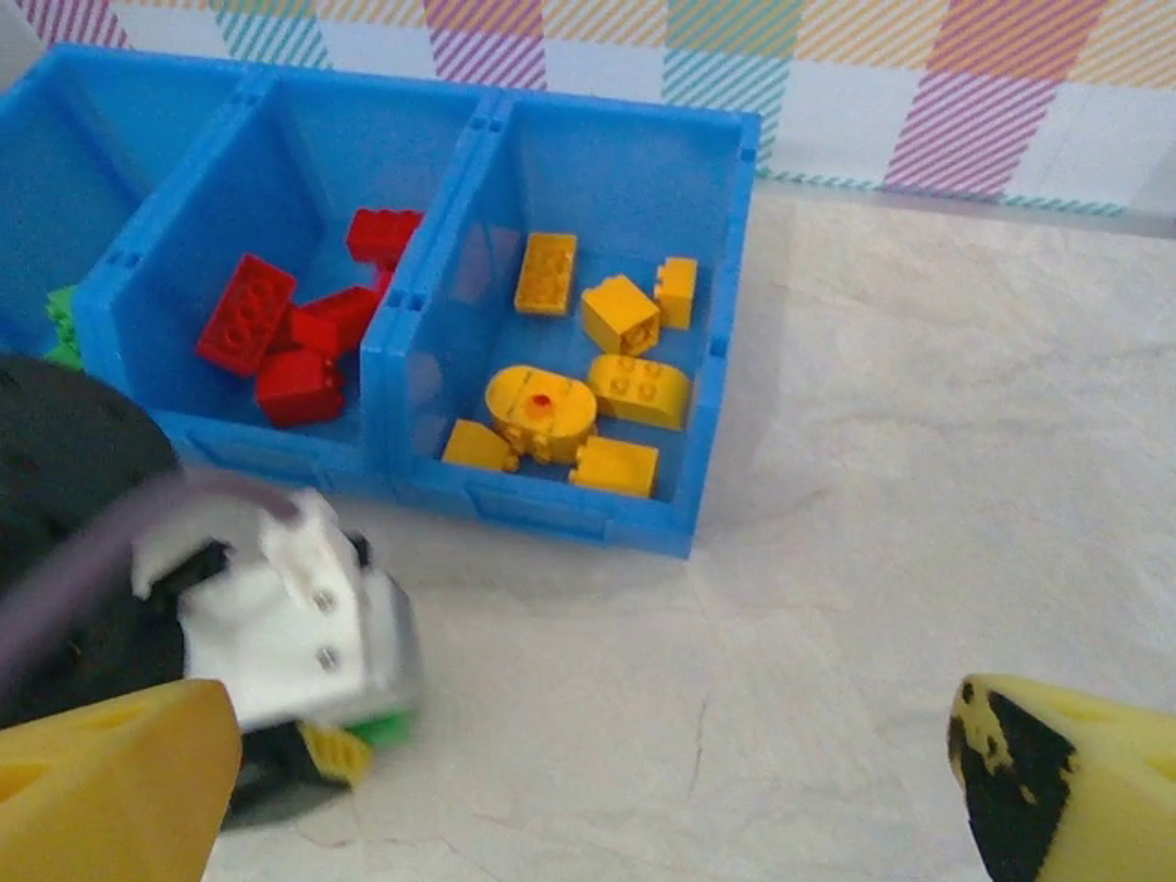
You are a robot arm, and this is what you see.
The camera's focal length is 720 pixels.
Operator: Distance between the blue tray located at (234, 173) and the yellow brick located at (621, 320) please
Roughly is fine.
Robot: 0.24 metres.
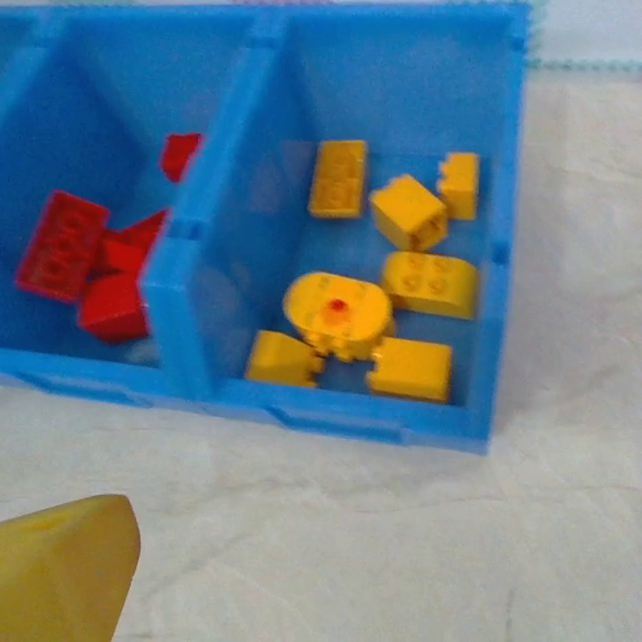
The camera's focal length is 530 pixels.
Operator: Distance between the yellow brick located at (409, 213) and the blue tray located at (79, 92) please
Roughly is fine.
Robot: 0.24 metres.
